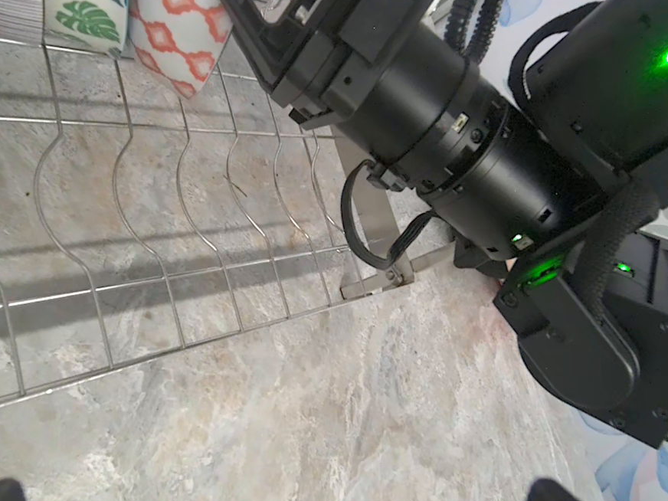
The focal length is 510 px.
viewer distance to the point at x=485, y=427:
51.0 cm.
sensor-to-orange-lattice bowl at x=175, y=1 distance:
21.4 cm.
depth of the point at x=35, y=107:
27.6 cm.
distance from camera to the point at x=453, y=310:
53.2 cm.
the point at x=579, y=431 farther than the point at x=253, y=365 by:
31.4 cm.
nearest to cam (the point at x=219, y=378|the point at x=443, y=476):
The point at x=219, y=378.
